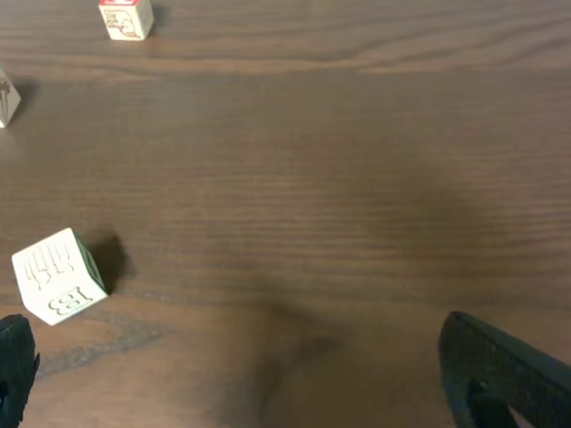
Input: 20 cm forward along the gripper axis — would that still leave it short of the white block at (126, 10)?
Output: yes
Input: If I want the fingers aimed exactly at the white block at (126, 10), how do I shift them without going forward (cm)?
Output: 7.9 left; 6.7 up
